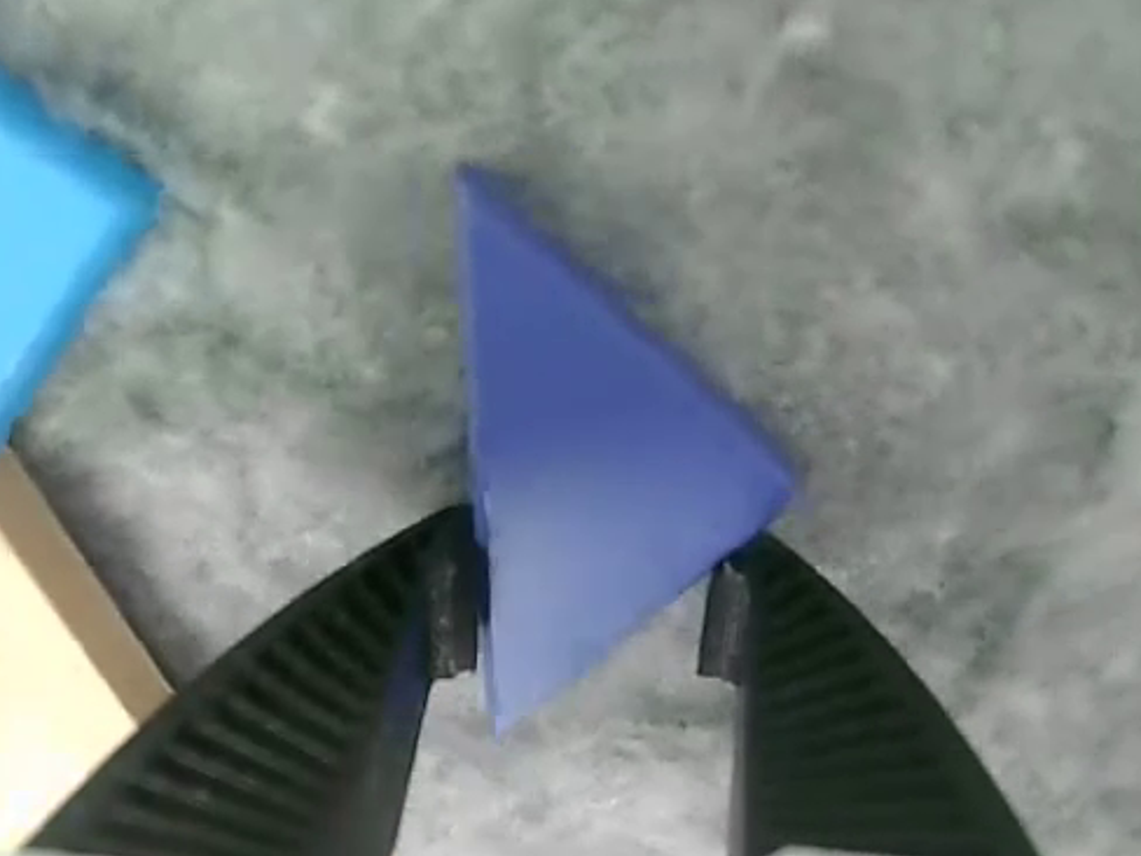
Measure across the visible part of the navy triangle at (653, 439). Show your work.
Actual size: about 3.0 cm
Endpoints: (472, 450), (768, 433)
Size in pixels = sqrt((768 - 472)^2 + (450 - 433)^2) = 296 px
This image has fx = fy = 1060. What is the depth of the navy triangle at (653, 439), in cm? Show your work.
Depth = focal length * actual size / size in pixels = 1060 * 3.0 / 296 = 10.7 cm
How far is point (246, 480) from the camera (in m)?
0.12
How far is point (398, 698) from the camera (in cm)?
10.0
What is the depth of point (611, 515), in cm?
10.8
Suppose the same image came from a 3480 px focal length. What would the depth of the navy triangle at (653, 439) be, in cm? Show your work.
Depth = focal length * actual size / size in pixels = 3480 * 3.0 / 296 = 35.3 cm
